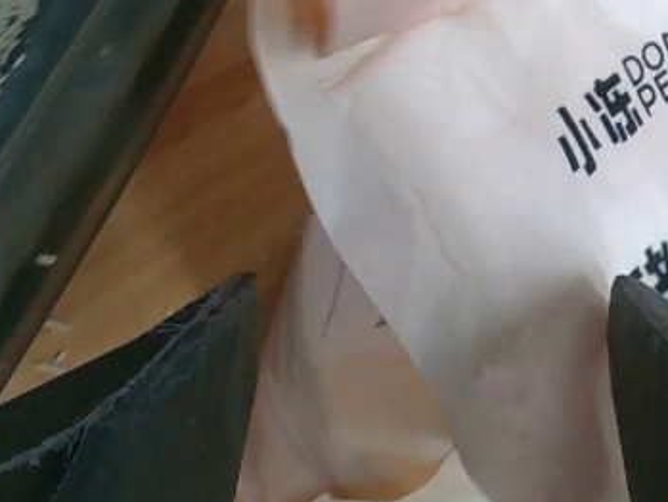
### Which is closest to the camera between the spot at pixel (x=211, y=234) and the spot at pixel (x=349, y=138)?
The spot at pixel (x=349, y=138).

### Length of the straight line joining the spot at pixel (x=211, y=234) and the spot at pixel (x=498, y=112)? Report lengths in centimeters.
~16.5 cm.

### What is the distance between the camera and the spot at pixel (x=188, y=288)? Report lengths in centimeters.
~28.4 cm.

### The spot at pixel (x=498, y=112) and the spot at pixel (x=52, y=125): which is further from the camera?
The spot at pixel (x=52, y=125).

